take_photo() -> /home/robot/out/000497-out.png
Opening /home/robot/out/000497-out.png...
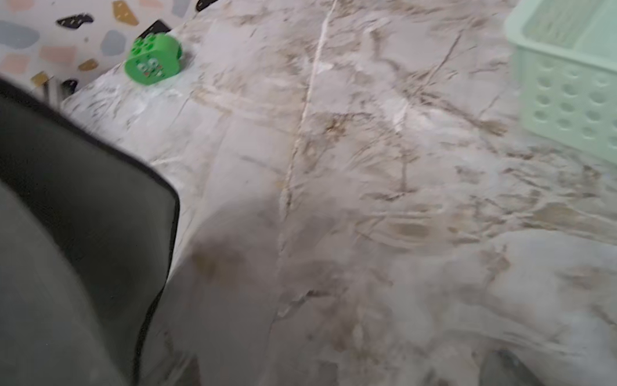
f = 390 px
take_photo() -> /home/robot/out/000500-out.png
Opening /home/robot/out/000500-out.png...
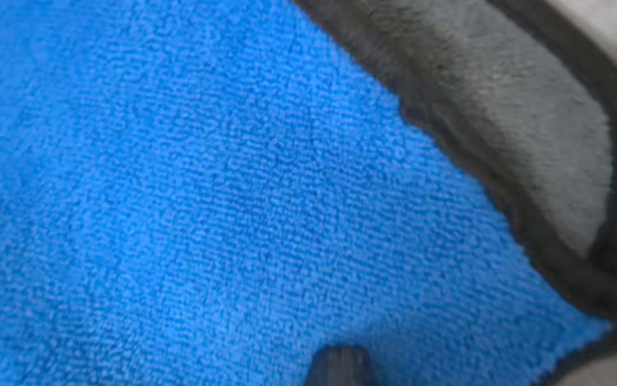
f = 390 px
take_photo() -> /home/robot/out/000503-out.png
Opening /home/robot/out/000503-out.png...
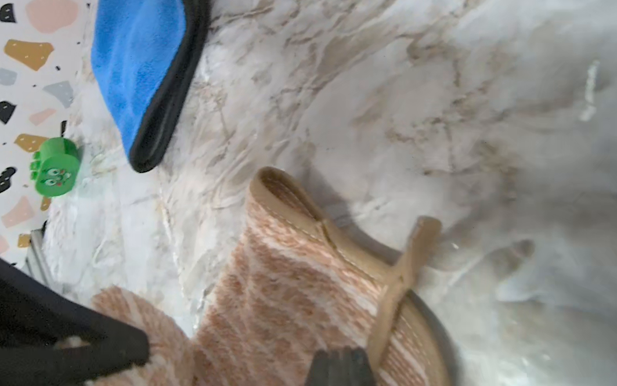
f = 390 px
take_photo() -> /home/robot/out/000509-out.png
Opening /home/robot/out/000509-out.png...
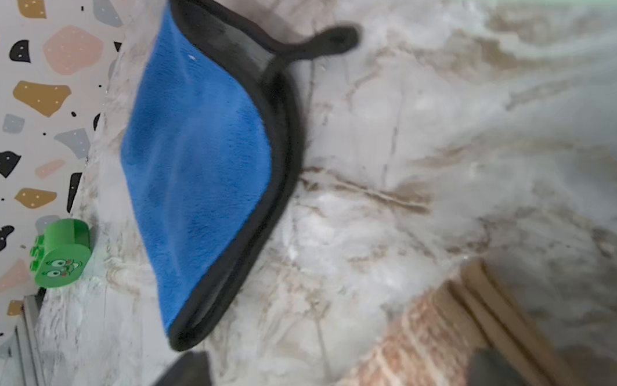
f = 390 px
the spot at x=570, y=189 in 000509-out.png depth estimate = 11.6 cm
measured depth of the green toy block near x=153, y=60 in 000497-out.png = 45.7 cm
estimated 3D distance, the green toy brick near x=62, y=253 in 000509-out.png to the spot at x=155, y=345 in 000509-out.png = 17.0 cm
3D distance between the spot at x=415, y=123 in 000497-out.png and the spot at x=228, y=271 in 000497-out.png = 18.0 cm
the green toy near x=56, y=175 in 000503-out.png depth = 49.2 cm
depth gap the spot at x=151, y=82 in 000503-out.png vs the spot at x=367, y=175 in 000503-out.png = 13.1 cm
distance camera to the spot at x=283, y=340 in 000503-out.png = 18.0 cm
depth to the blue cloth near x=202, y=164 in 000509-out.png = 23.8 cm
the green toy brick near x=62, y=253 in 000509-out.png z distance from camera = 40.1 cm
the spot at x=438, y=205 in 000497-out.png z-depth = 26.5 cm
